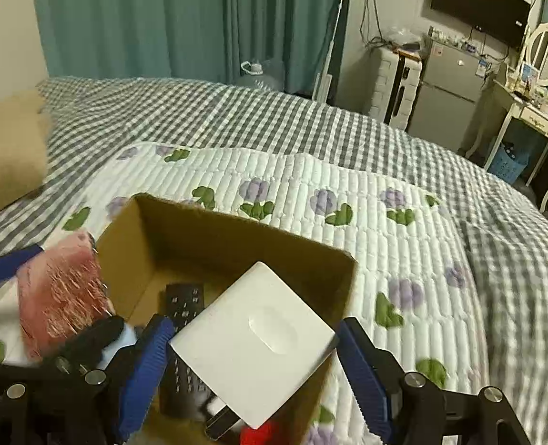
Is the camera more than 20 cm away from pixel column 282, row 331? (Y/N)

N.

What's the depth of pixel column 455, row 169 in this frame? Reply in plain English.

Close to 48.3 cm.

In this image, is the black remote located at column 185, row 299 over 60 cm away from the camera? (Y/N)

N.

